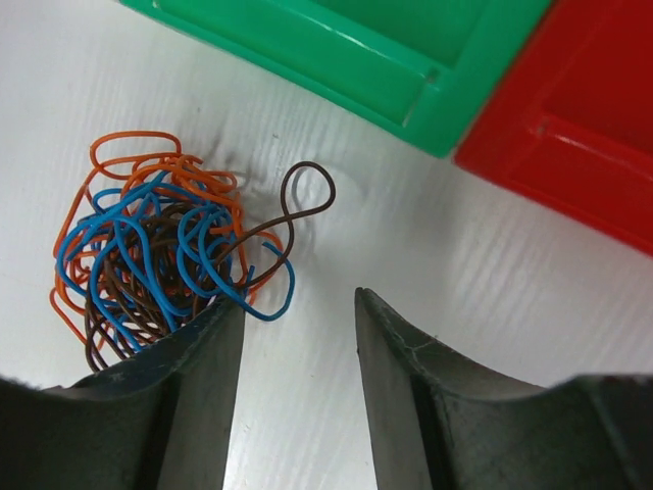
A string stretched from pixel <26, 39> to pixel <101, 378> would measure 18.6 centimeters.
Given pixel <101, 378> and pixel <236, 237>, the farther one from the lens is pixel <236, 237>.
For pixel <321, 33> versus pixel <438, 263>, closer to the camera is pixel <321, 33>.
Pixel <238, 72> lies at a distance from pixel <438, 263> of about 10.7 centimeters.
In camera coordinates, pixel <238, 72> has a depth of 17.1 centimeters.
